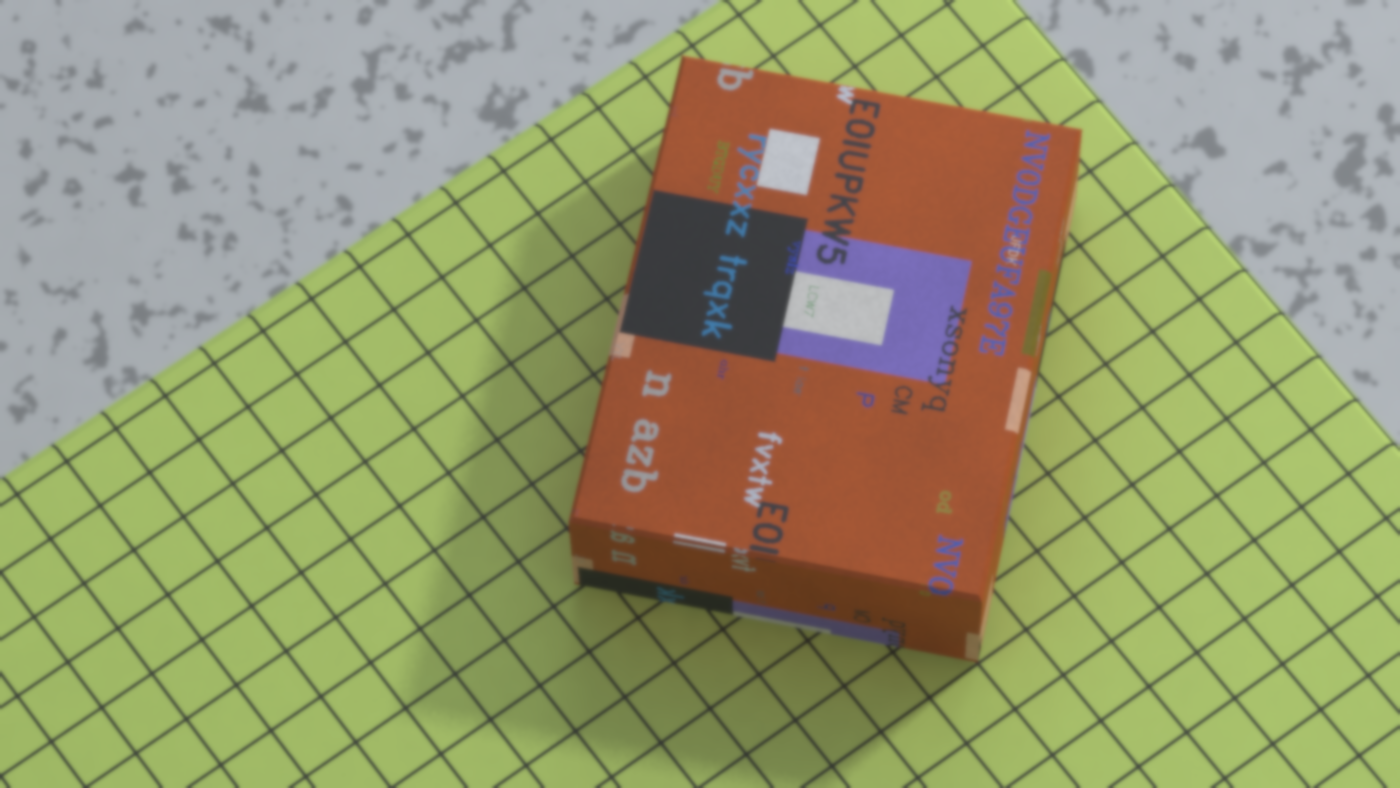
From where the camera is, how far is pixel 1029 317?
969 millimetres

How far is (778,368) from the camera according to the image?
0.966m

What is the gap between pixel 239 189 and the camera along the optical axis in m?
1.772

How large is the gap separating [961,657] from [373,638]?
0.095 m

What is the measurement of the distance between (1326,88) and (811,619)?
83.3cm

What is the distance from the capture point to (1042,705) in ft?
3.189

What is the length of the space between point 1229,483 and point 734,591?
84mm

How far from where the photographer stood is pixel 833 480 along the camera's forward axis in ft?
3.145

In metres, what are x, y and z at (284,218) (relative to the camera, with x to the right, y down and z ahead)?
(-0.121, -0.051, 1.768)

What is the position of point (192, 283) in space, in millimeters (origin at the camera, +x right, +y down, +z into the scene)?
(-147, -32, 1760)

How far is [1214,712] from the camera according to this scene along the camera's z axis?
971 mm

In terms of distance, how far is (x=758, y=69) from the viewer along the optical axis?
98.9 cm

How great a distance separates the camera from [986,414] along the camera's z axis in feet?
3.158

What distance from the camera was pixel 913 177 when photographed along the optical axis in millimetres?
980

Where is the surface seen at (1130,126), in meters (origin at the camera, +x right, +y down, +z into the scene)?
(0.126, -0.078, 1.775)

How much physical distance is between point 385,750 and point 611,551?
4.9cm

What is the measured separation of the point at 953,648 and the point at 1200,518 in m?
0.048

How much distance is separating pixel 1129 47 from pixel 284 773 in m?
0.854
